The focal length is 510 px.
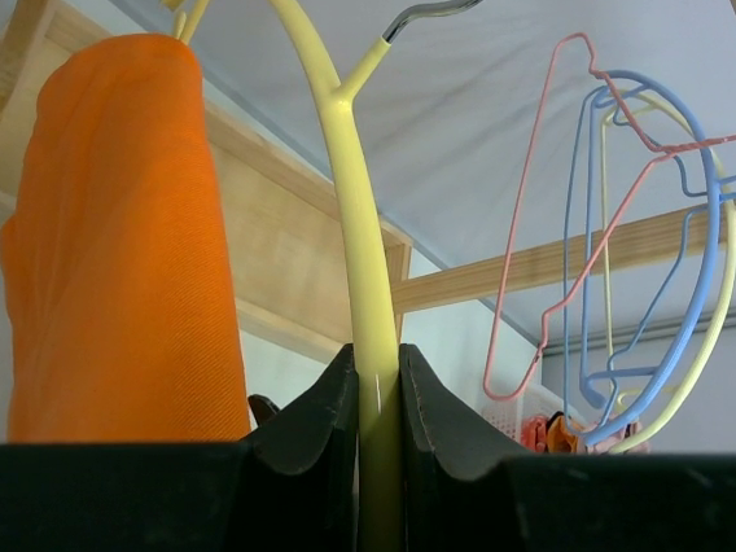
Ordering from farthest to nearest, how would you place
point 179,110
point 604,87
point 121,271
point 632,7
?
1. point 604,87
2. point 632,7
3. point 179,110
4. point 121,271

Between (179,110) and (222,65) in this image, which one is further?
(222,65)

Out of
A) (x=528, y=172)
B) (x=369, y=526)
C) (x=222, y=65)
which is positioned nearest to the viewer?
(x=369, y=526)

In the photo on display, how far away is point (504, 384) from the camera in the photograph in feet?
3.326

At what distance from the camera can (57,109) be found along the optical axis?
0.977 ft

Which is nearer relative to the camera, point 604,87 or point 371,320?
point 371,320

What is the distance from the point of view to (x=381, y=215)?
0.908 m

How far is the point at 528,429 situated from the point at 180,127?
71.6 cm

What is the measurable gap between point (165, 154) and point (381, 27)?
0.456 meters

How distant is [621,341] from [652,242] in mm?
666

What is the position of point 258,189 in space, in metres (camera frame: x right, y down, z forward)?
(-0.150, -0.118, 0.698)

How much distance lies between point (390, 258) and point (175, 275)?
24.90 inches

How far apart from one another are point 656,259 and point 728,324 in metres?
0.606

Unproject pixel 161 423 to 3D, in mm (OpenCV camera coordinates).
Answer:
(-75, 54, 183)

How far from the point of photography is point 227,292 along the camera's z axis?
222mm

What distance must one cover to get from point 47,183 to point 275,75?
1.539 feet

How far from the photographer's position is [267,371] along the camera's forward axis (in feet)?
2.098

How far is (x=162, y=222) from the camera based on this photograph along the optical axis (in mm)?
224

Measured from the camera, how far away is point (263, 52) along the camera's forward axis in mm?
675

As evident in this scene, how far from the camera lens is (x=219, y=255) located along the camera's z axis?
23.0 centimetres

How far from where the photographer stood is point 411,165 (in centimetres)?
79.5

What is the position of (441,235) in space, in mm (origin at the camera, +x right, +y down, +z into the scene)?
(134, -74, 929)

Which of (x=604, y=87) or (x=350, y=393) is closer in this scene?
(x=350, y=393)
